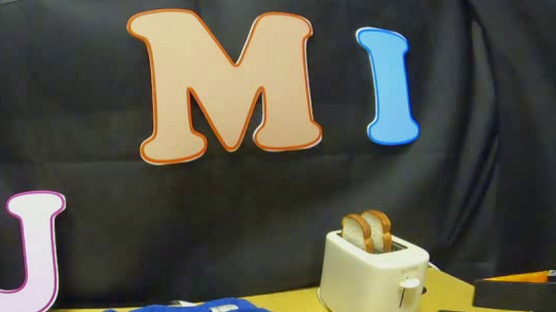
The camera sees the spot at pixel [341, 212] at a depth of 71.2 cm.
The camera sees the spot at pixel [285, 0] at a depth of 63.7 cm.
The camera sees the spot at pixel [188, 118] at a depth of 56.2 cm.
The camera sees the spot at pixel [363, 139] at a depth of 72.1 cm.
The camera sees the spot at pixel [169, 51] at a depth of 53.9 cm.
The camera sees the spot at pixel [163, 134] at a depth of 54.7 cm.
